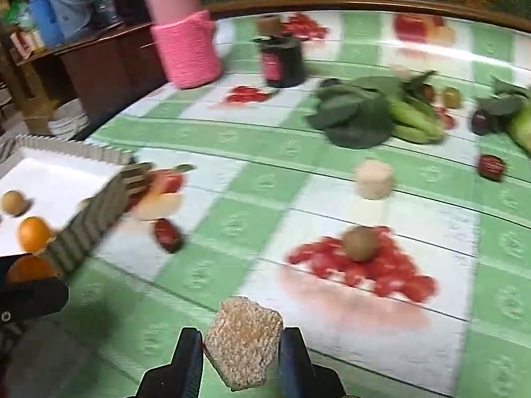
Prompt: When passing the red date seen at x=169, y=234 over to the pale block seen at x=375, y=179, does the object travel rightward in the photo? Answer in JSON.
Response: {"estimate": "yes"}

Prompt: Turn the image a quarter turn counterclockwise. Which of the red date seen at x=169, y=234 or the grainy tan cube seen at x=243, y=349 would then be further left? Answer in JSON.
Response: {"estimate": "the red date"}

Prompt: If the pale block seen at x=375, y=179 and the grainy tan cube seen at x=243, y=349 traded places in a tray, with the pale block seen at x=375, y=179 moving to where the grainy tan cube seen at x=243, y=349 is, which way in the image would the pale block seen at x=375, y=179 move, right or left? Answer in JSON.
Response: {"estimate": "left"}

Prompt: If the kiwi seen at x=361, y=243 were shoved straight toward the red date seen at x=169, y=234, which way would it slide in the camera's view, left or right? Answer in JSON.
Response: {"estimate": "left"}

